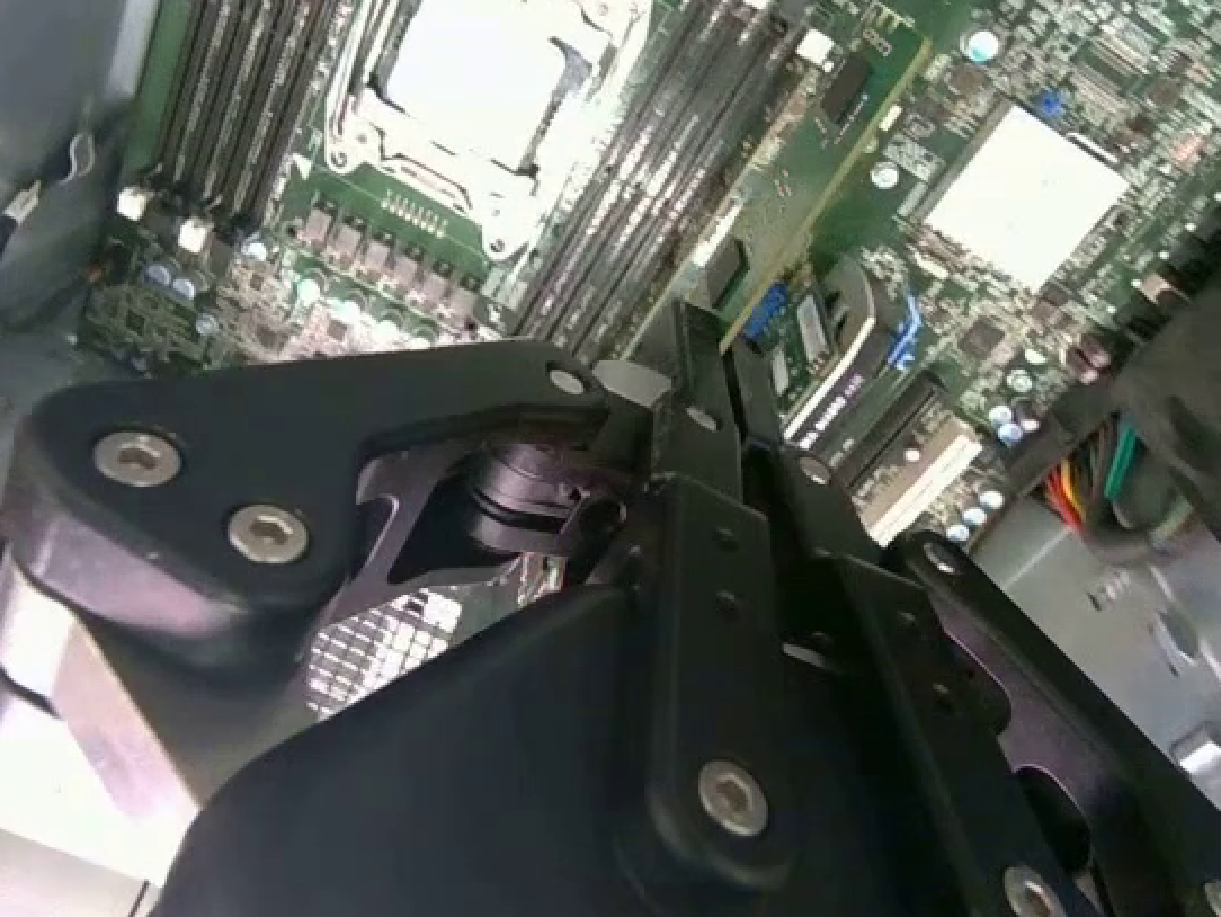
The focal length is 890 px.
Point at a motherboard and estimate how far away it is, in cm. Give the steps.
Position in the image: (922, 122)
Endpoints: (161, 19), (1195, 257)
Apparent size = √((1195 - 161)² + (257 - 19)²) = 1061 px
Real size ≈ 32.2 cm
Distance = focal length × real size / apparent size = 890 × 32.2 / 1061 = 27.0 cm
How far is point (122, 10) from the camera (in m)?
0.25
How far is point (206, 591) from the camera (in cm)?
6.5
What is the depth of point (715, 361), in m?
0.15
